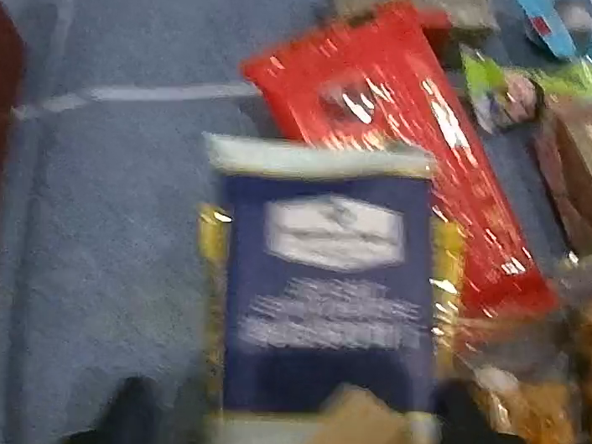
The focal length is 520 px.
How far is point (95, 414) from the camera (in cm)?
14.1
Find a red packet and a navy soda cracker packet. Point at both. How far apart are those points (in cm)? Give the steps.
Red packet: pixel (371, 84), depth ~ 15.0 cm
Navy soda cracker packet: pixel (324, 429), depth ~ 10.9 cm
Difference in the image plane ~ 9.1 cm
Depth difference = 15.0 - 10.9 = 4.1 cm
Straight-line distance = sqrt(difference in the image plane**2 + depth difference**2) = sqrt(9.1**2 + 4.1**2) = 10.0 cm
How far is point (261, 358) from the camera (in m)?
0.114
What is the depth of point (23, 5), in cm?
19.4
